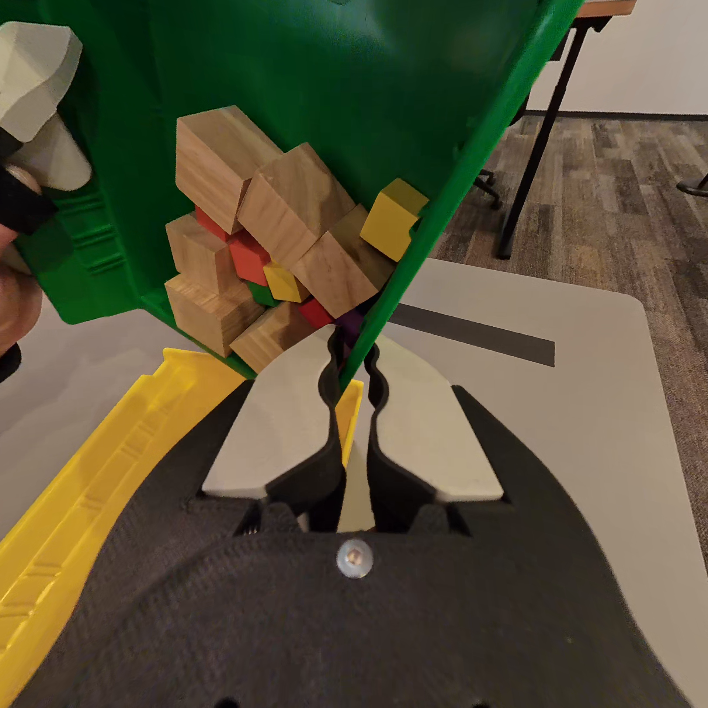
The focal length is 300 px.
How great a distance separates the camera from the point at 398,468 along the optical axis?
0.223 ft

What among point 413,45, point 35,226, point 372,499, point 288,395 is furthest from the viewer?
point 372,499

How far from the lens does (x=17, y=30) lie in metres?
0.120

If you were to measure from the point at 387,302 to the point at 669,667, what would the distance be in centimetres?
34.9

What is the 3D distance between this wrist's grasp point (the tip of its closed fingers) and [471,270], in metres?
0.463

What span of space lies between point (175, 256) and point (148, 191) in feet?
0.166

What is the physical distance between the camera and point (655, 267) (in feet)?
5.156

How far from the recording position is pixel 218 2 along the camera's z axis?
0.452 feet

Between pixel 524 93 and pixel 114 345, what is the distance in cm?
57.0

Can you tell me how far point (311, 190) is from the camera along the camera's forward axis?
5.49 inches

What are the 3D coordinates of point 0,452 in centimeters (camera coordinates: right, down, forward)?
(-42.3, 11.8, 35.6)

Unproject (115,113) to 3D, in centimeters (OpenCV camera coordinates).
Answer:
(-13.2, -13.3, 16.4)

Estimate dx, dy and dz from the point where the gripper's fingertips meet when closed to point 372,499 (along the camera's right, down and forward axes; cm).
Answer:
(1.8, 15.6, 15.5)

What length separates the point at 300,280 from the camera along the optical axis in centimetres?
15.4

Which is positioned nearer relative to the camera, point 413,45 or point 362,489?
point 413,45

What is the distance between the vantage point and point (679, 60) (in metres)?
2.689

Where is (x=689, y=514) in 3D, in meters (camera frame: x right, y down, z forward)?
(0.311, 0.149, 0.276)

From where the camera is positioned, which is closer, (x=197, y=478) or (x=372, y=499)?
(x=197, y=478)

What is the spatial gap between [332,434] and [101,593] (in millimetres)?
48

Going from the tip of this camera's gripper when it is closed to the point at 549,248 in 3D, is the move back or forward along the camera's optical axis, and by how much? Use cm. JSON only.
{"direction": "forward", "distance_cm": 159.1}

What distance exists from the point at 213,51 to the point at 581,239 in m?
2.227

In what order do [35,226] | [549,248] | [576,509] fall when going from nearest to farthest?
[576,509]
[35,226]
[549,248]

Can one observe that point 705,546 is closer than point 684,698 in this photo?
No

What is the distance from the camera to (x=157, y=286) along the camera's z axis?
23.0 centimetres

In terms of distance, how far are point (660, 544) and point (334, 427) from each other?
0.364 m

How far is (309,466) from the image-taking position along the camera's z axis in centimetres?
6.8

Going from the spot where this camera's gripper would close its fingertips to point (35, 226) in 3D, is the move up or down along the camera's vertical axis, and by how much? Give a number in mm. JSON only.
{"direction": "up", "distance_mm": 52}
